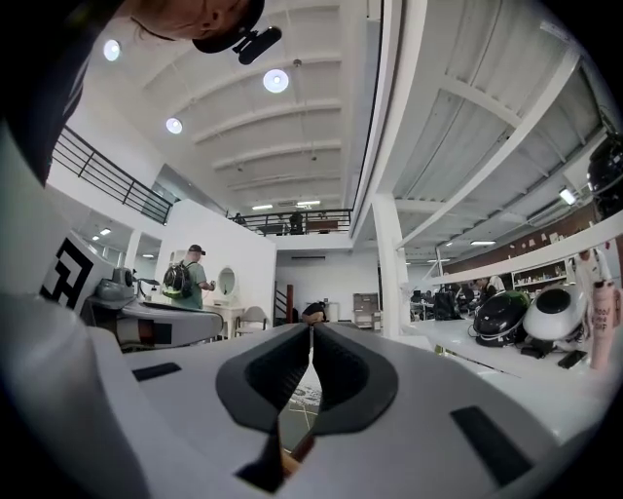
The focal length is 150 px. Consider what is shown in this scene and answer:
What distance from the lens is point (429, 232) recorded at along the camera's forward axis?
1.019 metres

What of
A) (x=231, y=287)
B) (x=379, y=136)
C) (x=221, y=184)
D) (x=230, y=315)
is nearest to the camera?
(x=379, y=136)

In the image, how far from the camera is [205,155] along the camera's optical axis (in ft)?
14.477

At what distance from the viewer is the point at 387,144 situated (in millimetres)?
1162

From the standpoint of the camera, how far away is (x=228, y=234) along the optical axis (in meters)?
2.926

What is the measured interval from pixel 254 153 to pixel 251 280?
474.6 centimetres

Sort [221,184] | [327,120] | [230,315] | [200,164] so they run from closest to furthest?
1. [230,315]
2. [327,120]
3. [200,164]
4. [221,184]

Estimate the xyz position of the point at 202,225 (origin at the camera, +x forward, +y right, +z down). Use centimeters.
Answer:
(304.0, -266.5, -59.5)

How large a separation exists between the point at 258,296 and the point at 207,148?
18.913 feet

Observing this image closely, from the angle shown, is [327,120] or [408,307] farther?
[327,120]

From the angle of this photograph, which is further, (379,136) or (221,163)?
(221,163)

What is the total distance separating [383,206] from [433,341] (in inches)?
60.01

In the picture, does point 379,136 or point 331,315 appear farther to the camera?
point 331,315

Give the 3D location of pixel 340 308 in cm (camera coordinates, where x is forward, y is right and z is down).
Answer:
(445.5, 86.6, 186.0)

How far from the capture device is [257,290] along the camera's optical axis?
8.405 feet

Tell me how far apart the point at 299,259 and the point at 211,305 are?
317.1cm

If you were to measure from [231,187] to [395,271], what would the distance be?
7443mm

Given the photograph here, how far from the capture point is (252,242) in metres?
2.846

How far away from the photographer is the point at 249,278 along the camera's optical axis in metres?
2.641

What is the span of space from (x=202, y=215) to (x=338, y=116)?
4.731 m

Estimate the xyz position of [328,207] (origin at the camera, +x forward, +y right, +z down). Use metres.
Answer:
(6.740, 0.731, -2.036)

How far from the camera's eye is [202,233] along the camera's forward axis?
297.3cm

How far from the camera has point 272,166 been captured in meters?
5.237
